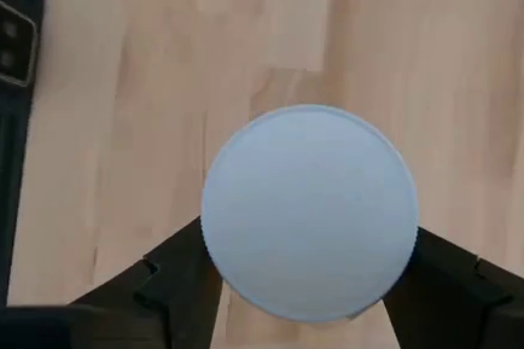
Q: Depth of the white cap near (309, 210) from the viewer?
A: 8.1 cm
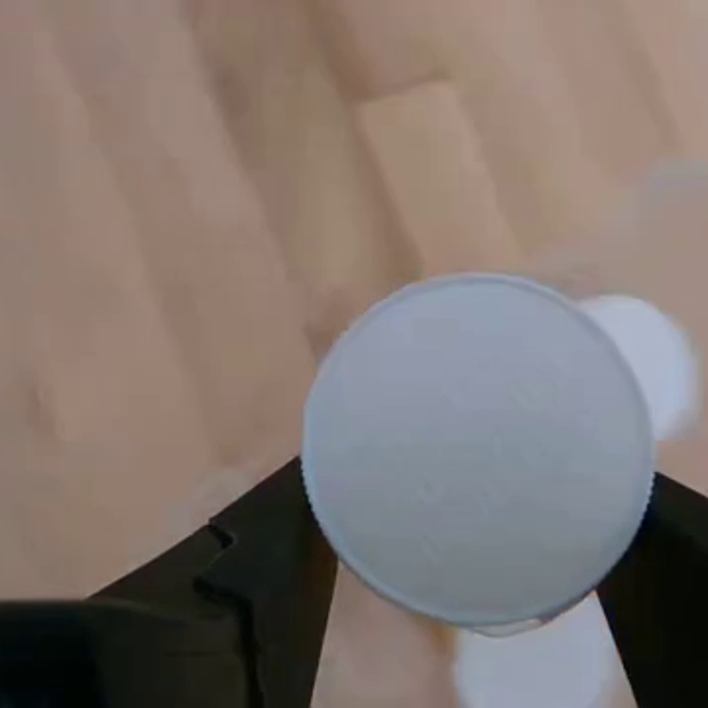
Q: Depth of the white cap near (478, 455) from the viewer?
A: 8.2 cm
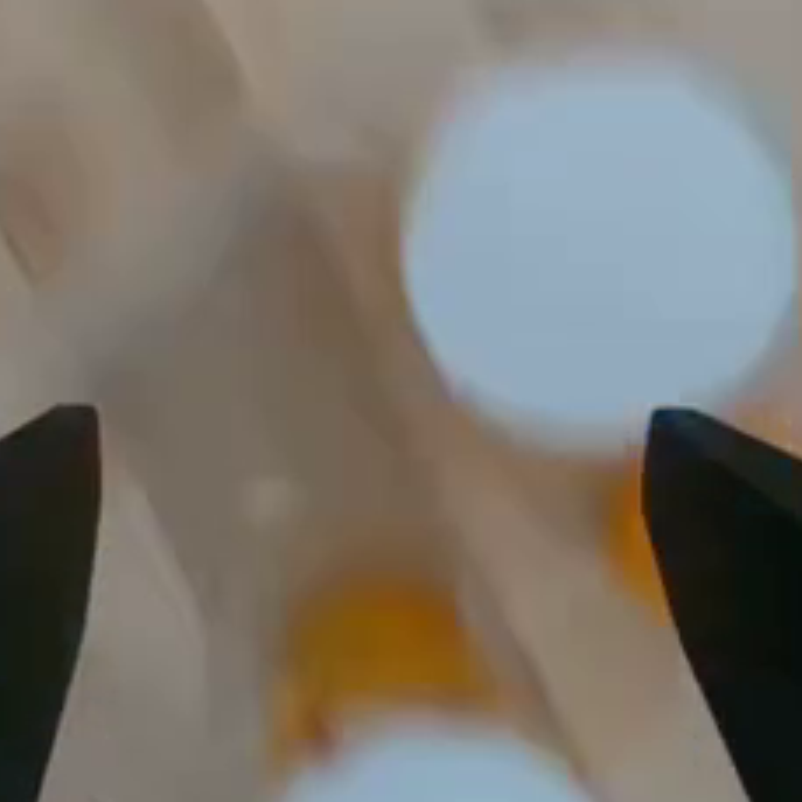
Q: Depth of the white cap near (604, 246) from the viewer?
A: 13.3 cm
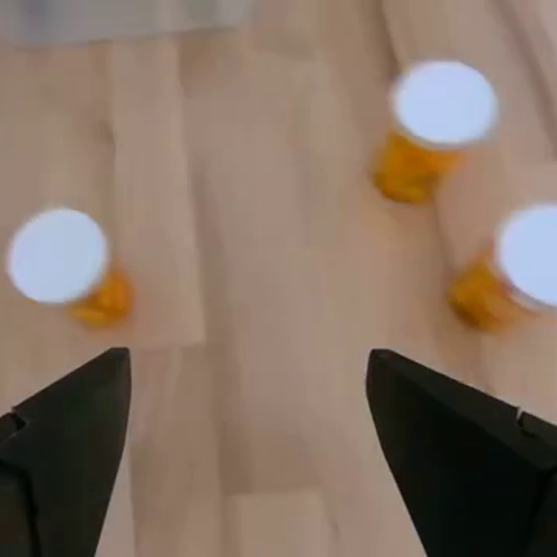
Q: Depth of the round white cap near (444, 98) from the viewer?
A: 22.8 cm
